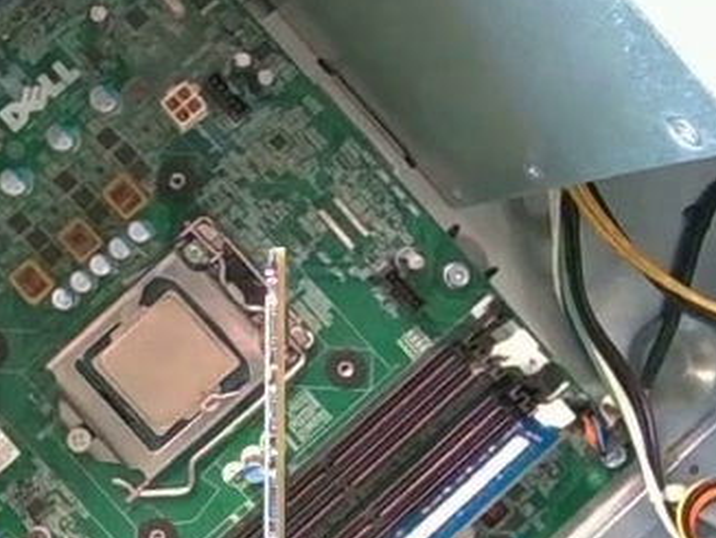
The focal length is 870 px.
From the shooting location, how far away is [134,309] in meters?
0.25

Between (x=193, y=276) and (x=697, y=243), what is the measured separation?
15.9cm

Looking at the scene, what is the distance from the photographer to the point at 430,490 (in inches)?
10.13

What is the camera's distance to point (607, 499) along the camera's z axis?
0.29 metres

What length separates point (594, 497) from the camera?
0.28 m

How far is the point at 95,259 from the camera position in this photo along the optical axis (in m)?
0.24

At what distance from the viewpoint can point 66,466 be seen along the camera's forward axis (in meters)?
0.25

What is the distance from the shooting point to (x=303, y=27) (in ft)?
0.86

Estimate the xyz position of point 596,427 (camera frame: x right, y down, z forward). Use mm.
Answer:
(68, 46, 264)

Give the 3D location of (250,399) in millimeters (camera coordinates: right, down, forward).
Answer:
(-32, 38, 254)

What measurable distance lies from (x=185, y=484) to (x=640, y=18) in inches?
7.15

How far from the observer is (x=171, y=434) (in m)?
0.25

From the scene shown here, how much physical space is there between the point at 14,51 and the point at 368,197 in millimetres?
114

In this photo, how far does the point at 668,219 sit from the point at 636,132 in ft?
0.48

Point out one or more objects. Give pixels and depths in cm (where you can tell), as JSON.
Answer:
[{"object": "ram", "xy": [276, 425]}, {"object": "processor socket", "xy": [163, 361], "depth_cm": 24.7}]

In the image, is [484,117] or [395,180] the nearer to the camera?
[484,117]

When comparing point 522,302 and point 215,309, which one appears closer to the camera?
point 215,309

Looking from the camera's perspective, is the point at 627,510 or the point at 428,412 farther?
the point at 627,510
